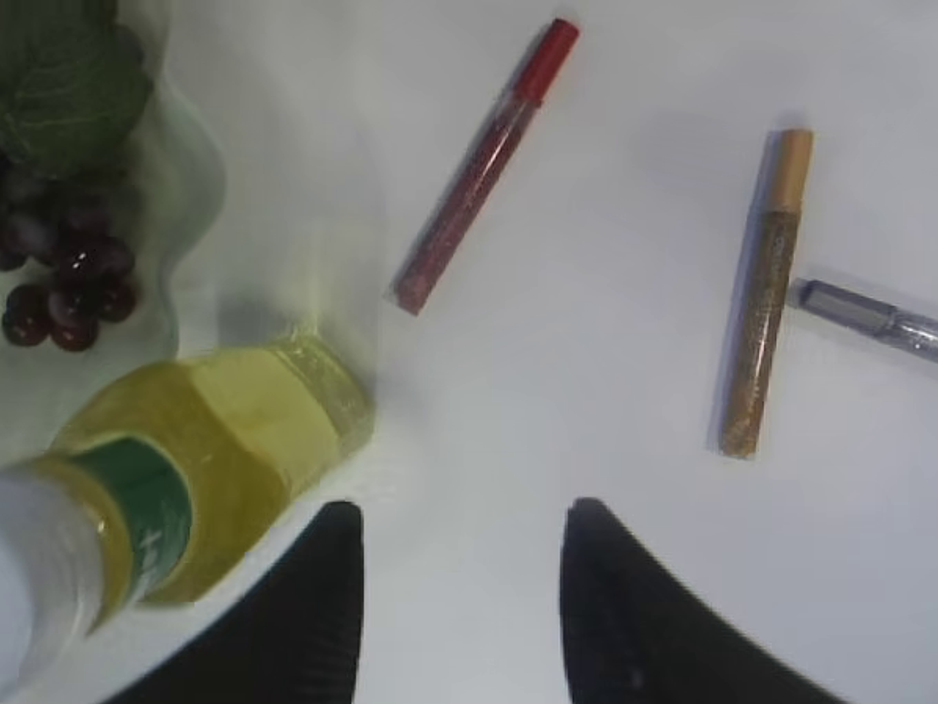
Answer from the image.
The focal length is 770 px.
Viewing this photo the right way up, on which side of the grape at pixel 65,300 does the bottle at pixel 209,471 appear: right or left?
right
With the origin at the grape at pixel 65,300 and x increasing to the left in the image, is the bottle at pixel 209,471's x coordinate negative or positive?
negative
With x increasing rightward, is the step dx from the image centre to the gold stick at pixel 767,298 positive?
yes
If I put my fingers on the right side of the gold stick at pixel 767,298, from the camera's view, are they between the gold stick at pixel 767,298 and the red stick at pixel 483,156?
no
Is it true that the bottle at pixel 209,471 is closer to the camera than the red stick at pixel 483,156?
yes
